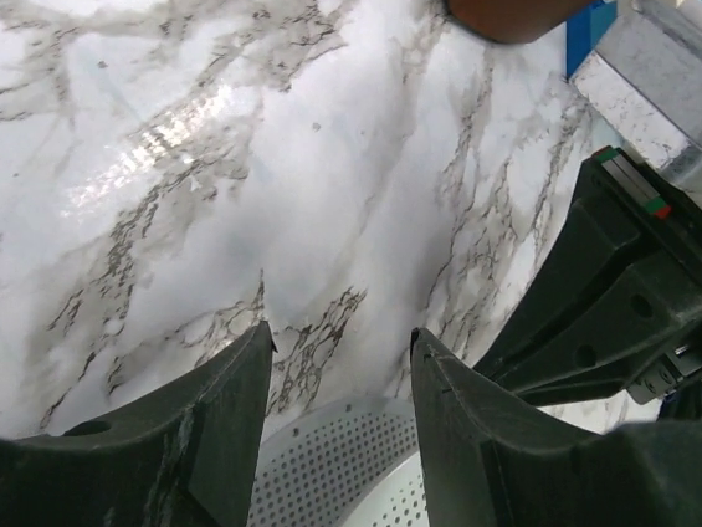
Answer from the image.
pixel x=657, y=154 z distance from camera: 0.104 metres.
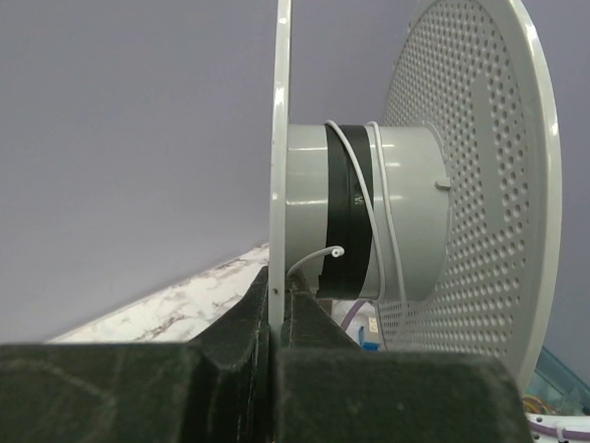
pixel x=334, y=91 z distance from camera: 0.787 metres.
